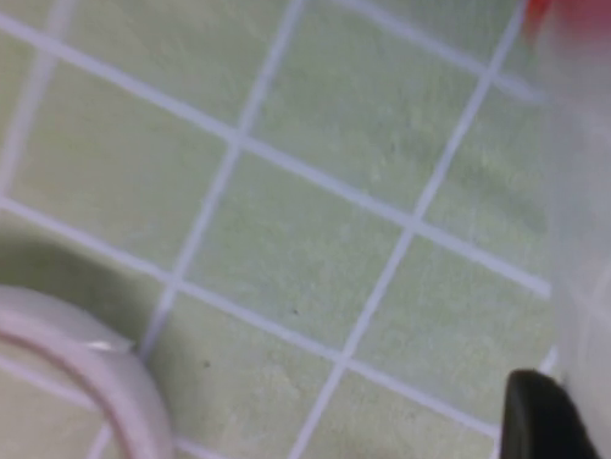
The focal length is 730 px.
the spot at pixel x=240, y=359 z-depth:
19.8 centimeters
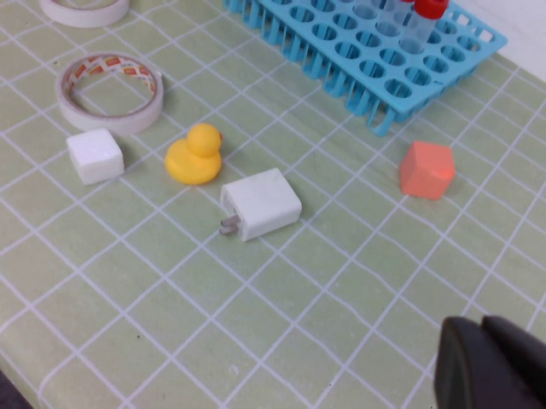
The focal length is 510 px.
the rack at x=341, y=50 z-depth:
53.1 centimeters
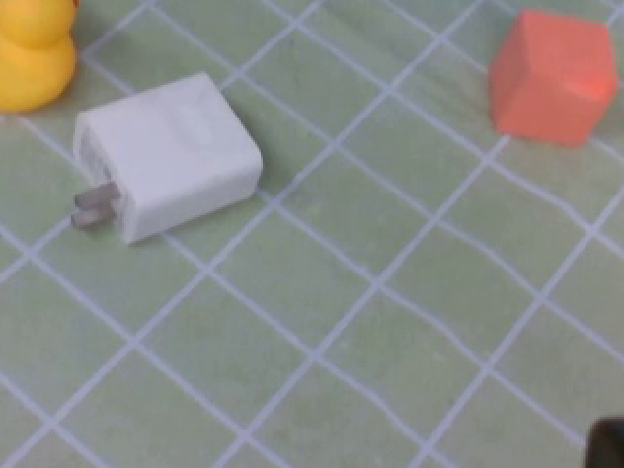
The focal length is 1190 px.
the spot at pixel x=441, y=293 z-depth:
44.9 centimeters
